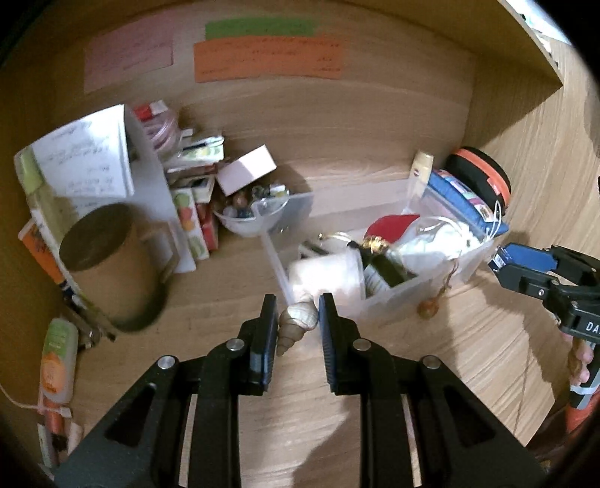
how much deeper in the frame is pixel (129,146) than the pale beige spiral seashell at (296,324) 31 mm
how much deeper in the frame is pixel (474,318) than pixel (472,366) 47 mm
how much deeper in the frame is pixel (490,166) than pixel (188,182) 74 mm
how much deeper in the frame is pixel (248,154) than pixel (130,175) 129 mm
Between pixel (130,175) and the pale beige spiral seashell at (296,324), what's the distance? 153 mm
